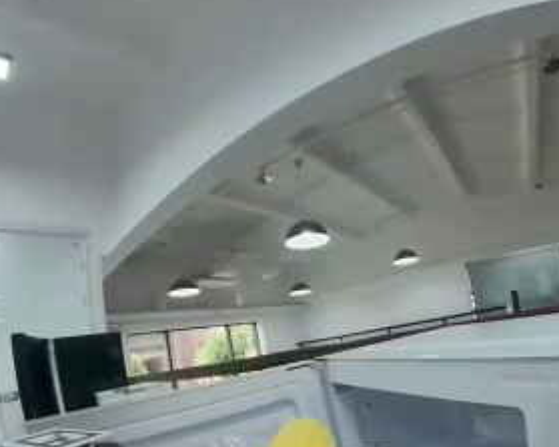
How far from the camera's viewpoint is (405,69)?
4.277ft

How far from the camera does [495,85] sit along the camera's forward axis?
109.57 inches

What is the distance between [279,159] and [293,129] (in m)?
2.099

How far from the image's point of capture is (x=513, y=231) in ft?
13.430

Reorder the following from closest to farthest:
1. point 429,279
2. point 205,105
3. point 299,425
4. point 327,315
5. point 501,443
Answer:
point 299,425
point 501,443
point 205,105
point 429,279
point 327,315

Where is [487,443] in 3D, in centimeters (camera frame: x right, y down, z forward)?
(30.5, 34.2, 31.0)

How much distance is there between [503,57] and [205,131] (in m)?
2.631

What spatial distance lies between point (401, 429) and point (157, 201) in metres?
2.364

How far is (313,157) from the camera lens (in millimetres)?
3916

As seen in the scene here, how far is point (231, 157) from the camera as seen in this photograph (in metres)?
1.960

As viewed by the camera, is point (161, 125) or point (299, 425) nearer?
point (299, 425)

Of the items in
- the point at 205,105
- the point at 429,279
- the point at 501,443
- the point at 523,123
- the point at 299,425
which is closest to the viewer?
the point at 299,425

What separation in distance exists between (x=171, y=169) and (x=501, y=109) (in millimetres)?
3525

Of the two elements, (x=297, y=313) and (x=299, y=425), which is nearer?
(x=299, y=425)

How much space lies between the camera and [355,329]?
5.141 metres

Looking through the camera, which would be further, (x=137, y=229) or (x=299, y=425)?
(x=137, y=229)

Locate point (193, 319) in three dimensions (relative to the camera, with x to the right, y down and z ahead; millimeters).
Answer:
(-1715, 1737, 5939)

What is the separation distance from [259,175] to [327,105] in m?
2.400

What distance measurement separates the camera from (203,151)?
2.052 metres

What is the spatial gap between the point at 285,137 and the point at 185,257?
15.312 feet

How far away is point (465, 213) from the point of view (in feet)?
15.413

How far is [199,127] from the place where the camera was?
2.152 meters

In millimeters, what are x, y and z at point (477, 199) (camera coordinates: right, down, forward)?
(3338, -601, 4623)
